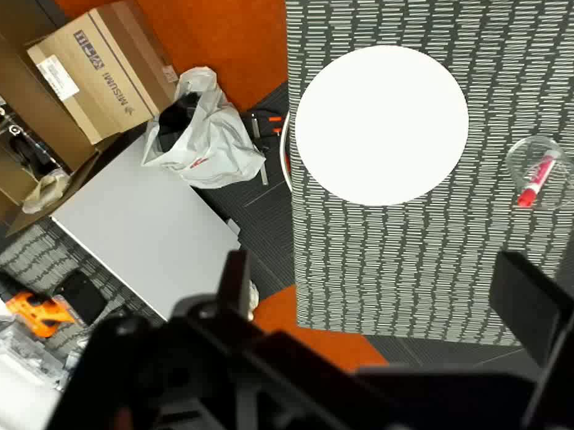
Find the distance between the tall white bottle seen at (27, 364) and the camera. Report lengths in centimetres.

Not in frame

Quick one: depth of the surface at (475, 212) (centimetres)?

76.5 cm

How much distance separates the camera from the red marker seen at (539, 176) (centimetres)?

65.3 cm

